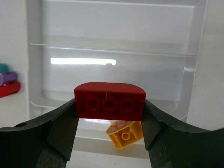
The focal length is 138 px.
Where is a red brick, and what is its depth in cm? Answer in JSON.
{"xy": [109, 100], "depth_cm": 12.0}
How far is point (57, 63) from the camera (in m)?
0.252
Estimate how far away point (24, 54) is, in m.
0.256
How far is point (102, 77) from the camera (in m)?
0.251
